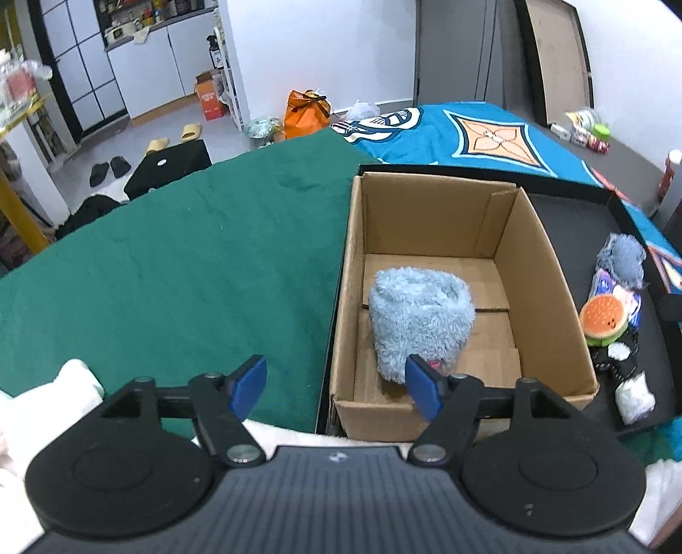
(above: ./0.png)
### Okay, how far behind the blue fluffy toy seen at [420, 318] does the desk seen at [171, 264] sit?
16.6 centimetres

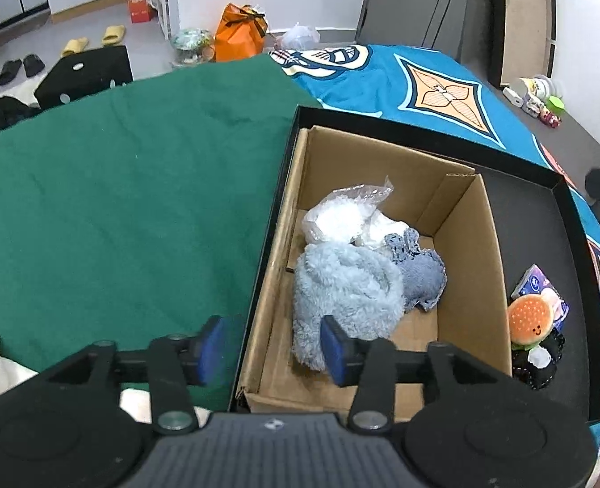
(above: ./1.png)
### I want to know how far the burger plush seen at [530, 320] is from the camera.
25.4 centimetres

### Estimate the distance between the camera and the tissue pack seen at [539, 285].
29.0 centimetres

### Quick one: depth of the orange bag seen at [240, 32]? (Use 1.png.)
107.0 centimetres

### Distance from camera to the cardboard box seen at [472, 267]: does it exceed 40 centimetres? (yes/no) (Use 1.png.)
No

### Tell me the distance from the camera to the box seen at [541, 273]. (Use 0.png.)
20.5 centimetres

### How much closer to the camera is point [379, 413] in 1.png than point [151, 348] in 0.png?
22.6 centimetres

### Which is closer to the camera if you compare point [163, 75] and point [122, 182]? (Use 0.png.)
Point [122, 182]

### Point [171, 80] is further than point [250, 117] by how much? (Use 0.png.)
52.3 centimetres

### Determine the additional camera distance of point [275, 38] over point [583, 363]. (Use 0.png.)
88.2 centimetres

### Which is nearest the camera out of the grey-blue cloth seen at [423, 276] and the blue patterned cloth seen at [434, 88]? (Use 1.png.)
The grey-blue cloth

